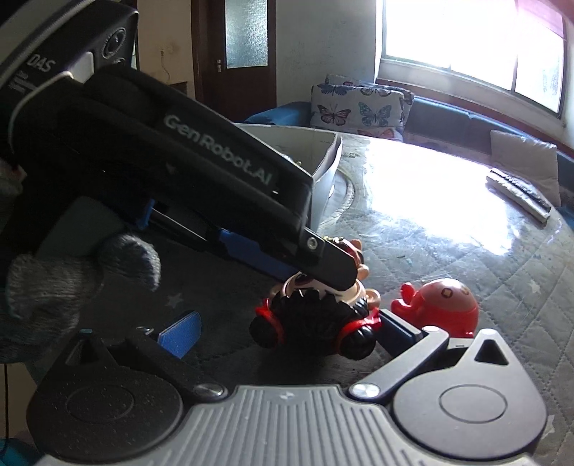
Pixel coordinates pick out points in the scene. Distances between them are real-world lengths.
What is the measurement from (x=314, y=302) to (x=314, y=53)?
2150 millimetres

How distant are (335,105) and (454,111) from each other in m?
0.860

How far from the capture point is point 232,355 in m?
0.163

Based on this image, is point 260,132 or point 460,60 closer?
point 260,132

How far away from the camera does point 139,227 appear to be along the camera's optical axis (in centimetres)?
10.9

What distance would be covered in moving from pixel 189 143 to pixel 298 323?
0.335 feet

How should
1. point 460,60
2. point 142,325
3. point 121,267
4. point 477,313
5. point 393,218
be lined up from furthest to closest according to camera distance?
1. point 460,60
2. point 393,218
3. point 142,325
4. point 477,313
5. point 121,267

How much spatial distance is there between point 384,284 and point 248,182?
0.172 m

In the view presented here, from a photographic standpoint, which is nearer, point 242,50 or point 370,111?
point 370,111

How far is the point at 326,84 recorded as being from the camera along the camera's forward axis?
1.498 meters

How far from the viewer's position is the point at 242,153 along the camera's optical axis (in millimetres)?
73

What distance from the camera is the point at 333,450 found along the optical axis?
3.6 centimetres

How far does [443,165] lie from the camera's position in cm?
46.4

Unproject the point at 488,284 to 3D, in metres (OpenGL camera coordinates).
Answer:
(0.198, -0.036, -0.206)

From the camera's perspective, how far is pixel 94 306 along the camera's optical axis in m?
0.187

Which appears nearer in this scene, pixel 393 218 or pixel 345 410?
pixel 345 410

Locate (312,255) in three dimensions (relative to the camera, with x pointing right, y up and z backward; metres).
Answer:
(0.011, -0.004, -0.118)

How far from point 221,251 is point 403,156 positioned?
45.8 cm

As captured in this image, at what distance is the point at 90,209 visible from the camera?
0.082 m

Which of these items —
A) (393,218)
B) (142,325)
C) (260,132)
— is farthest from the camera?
(260,132)

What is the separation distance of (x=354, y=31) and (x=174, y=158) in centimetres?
215.4

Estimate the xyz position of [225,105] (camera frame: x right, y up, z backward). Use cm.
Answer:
(-61.5, 141.6, -233.7)

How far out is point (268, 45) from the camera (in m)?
1.706
